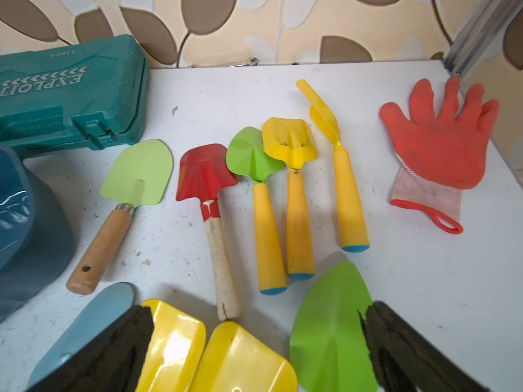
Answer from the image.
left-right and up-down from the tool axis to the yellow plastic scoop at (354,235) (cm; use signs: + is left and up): (-9.5, -4.0)
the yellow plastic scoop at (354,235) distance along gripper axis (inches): 4.3
